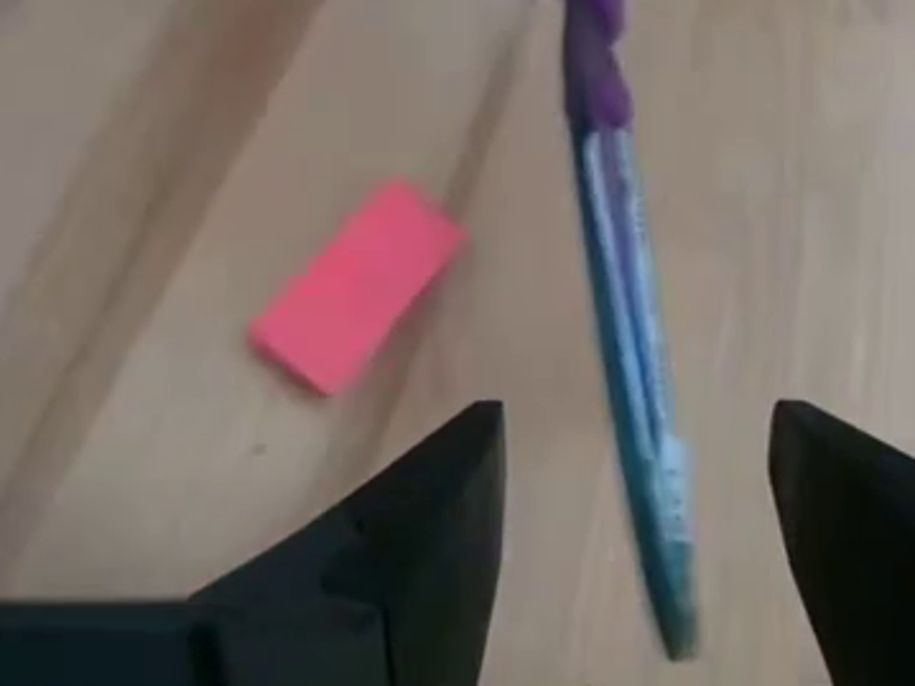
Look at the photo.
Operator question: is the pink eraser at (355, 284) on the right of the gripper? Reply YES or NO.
NO
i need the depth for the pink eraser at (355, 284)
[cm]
15.8cm
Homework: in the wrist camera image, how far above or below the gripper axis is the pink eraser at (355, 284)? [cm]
up: 0.1cm
